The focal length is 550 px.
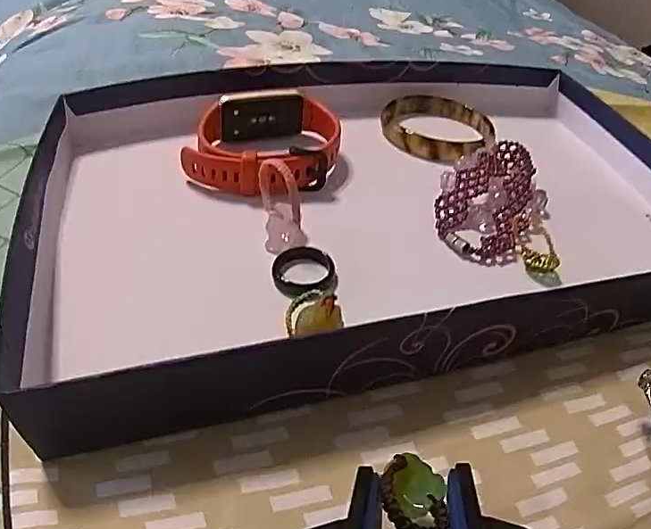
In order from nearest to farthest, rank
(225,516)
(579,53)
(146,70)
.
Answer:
1. (225,516)
2. (146,70)
3. (579,53)

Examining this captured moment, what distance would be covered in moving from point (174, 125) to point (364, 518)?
23.1 cm

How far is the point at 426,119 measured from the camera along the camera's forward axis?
0.303 m

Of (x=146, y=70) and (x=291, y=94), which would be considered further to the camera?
(x=146, y=70)

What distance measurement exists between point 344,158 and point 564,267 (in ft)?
0.377

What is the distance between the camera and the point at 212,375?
0.136 m

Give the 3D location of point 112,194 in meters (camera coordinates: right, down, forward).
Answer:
(-0.097, -0.034, 0.235)

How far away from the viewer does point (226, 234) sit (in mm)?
215

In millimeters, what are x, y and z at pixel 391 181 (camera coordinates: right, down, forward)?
(29, -38, 250)

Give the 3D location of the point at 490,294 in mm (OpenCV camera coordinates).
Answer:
(61, 11, 197)

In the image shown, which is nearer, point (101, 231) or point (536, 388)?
point (536, 388)

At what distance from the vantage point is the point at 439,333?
15.2 centimetres

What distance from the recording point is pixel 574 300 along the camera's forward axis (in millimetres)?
162

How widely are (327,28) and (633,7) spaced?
1859mm

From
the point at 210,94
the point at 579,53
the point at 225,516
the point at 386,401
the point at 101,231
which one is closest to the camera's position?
the point at 225,516

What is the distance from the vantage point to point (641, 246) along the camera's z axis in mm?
232

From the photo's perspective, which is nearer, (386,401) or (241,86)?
(386,401)

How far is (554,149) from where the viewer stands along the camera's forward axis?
29.6 cm

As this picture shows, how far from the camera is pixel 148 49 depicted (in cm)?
49.4

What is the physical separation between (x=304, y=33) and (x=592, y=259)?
481 millimetres

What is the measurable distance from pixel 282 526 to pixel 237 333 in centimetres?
6.8

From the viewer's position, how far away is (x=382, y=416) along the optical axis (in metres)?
0.157

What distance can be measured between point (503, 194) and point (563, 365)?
85 mm
